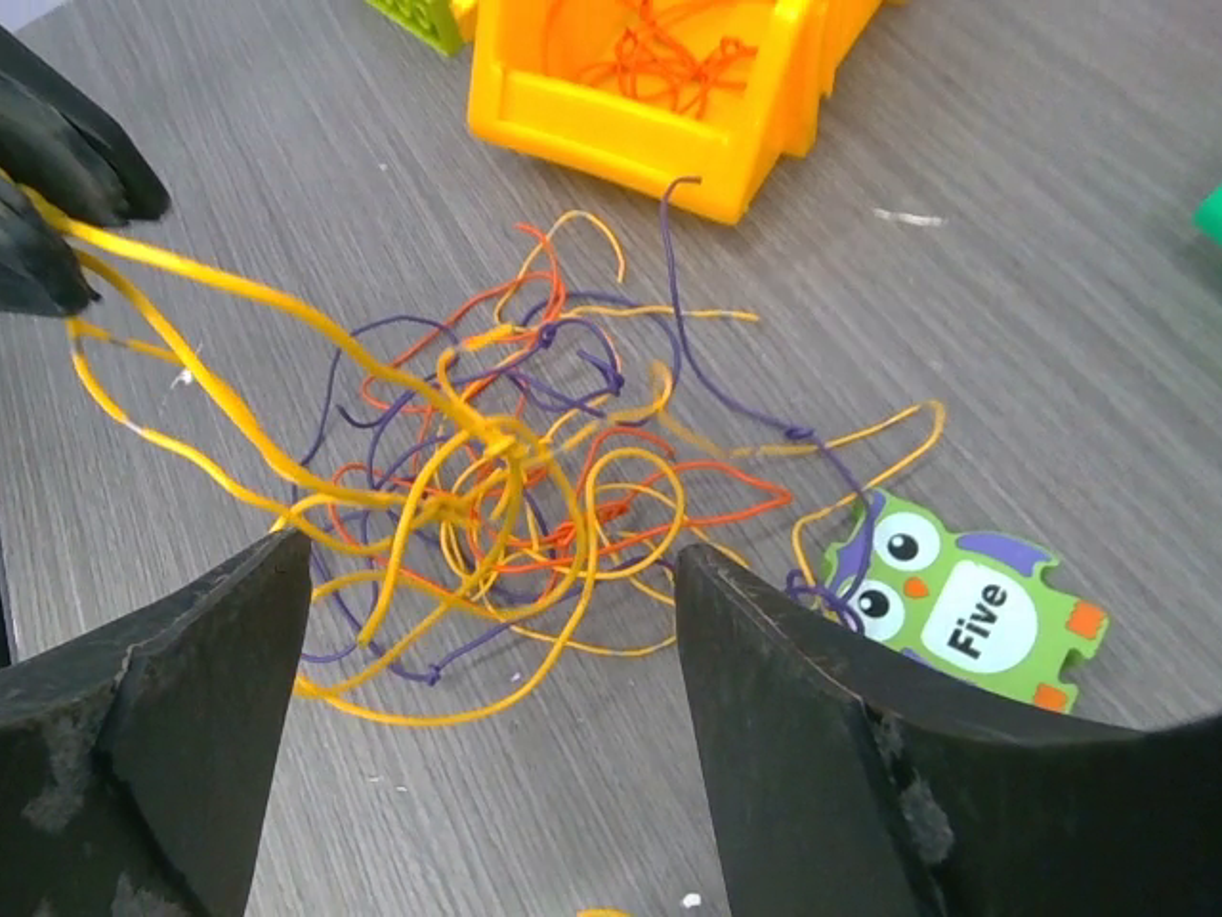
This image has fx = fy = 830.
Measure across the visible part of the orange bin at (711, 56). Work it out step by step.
Actual size ≈ 13.0 cm
Edges: (468, 111), (816, 111)
Size in the image = 816 − 468 = 348 px
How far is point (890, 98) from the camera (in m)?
0.320
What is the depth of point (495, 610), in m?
0.275
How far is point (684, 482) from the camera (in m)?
0.278
